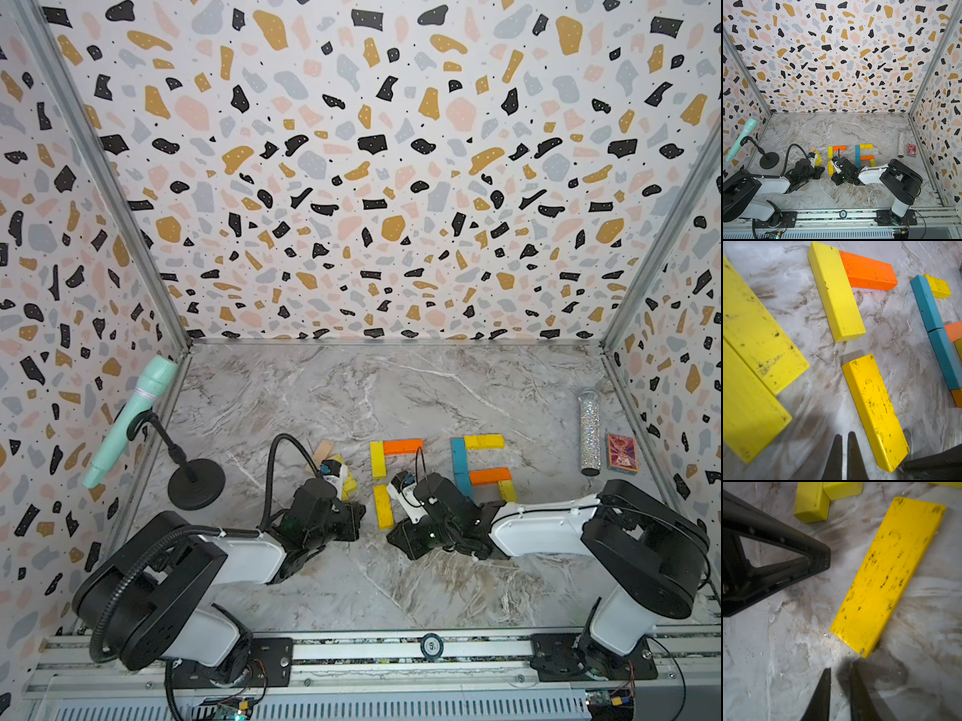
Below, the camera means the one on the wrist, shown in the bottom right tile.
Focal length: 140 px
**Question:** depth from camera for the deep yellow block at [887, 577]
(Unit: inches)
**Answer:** 3.2 inches.

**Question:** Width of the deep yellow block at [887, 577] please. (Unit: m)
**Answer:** 0.030 metres.

